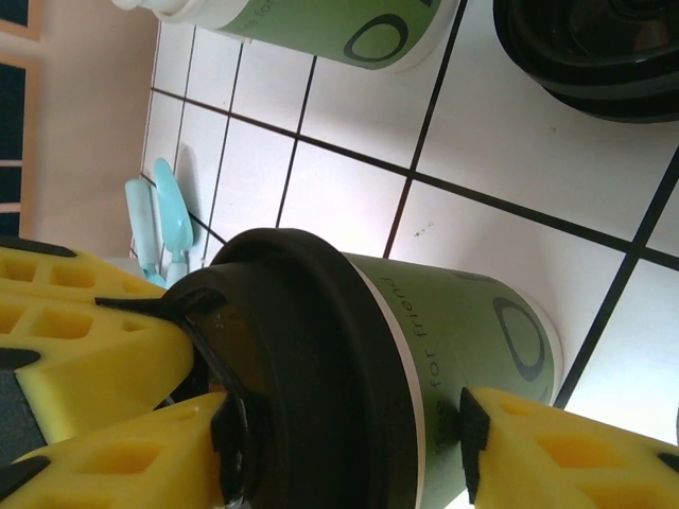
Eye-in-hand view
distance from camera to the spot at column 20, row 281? Around 3.9 in
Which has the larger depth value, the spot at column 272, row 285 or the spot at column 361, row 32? The spot at column 361, row 32
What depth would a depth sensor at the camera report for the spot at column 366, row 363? Around 3.2 in
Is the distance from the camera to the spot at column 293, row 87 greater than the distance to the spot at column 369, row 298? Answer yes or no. Yes
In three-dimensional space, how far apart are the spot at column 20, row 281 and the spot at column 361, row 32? Around 5.6 in
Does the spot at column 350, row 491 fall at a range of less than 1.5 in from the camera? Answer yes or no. No
